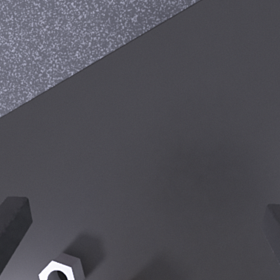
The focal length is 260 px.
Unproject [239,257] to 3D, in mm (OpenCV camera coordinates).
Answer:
(101, 119, 261)

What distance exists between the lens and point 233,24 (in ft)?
0.85

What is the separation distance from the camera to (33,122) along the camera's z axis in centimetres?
31.2

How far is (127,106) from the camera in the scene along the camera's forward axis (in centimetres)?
28.6

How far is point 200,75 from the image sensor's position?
0.877ft

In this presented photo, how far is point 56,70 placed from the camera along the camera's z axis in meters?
1.17

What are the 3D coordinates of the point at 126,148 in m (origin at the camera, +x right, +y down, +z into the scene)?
(-0.014, 0.009, 0.287)

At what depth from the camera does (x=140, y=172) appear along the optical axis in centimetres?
28.4

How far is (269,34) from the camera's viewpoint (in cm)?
25.1

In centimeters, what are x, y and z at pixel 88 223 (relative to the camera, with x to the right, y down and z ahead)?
(-5.7, 9.3, 29.8)

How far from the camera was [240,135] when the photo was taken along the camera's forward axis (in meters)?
0.26

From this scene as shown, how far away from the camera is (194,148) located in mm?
270
